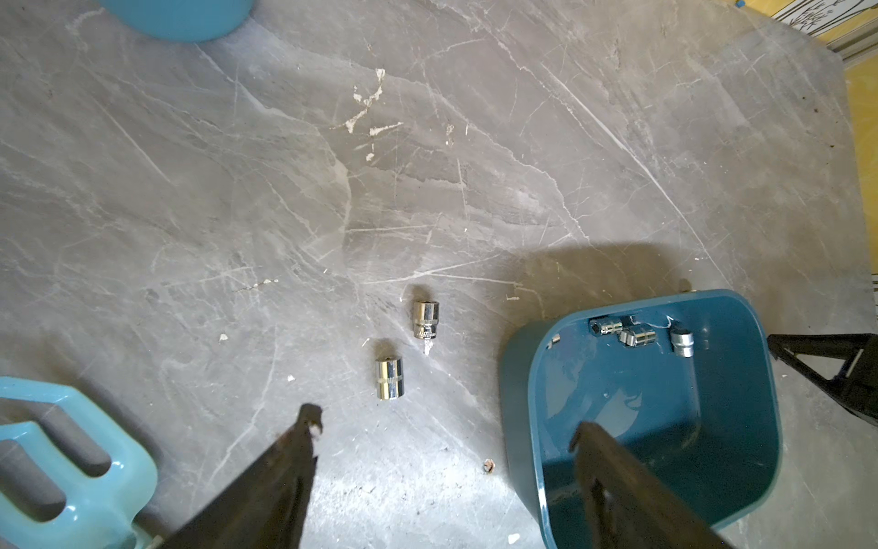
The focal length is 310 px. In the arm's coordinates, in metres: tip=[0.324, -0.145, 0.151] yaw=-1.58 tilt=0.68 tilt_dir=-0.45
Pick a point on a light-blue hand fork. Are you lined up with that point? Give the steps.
Light-blue hand fork: at (105, 500)
Going straight down, the gripper lands at: (382, 368)
Error right in the image ≈ -0.149 m
Error up in the image ≈ -0.059 m
Image right, in the arm's axes = (cos(yaw), sin(yaw)) = (cos(-1.58), sin(-1.58)) = (-0.009, -1.000)
Image up, in the arm's axes = (-sin(yaw), cos(yaw)) = (1.000, -0.009)
Move = error right × image right + error up × image up = -0.149 × (-0.009, -1.000) + (-0.059) × (1.000, -0.009) = (-0.058, 0.150) m
Target = tip + move = (0.324, -0.145) + (-0.058, 0.150) = (0.266, 0.005) m
Distance to move = √((-0.058)² + 0.150²) = 0.161 m
Lined up (within 0.02 m)? 0.161 ≥ 0.02, so no
